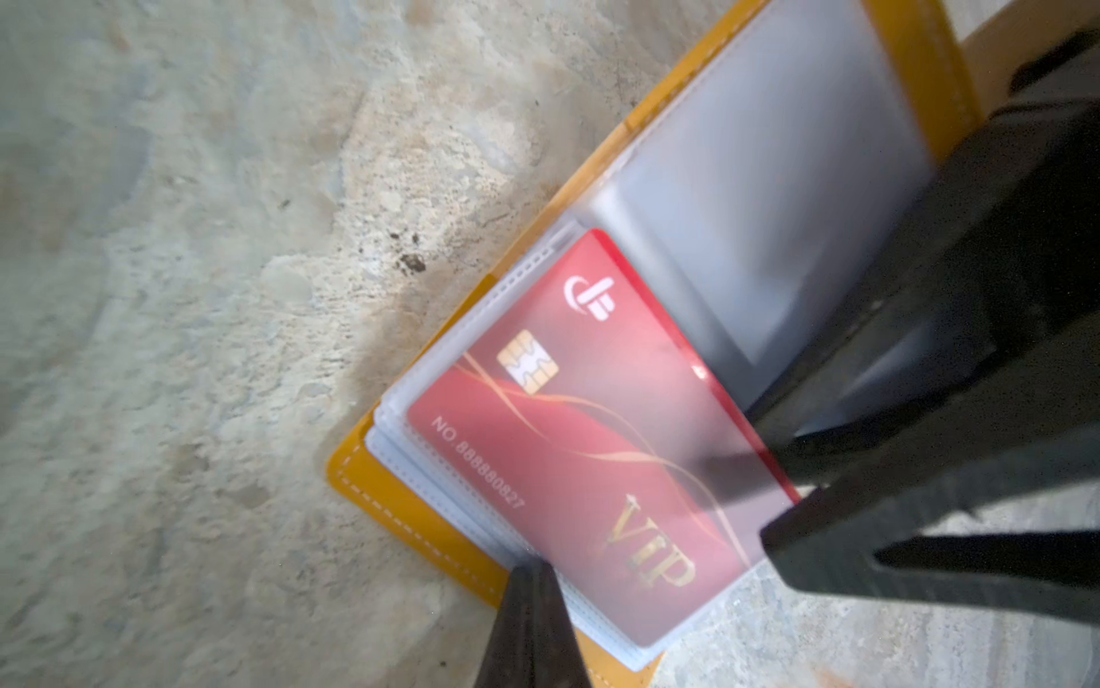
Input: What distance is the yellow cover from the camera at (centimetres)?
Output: 8.7
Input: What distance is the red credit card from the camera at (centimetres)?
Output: 8.2
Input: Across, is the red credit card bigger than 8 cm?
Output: No
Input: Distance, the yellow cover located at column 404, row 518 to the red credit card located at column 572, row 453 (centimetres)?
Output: 4.0
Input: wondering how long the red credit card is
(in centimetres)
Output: 8.5
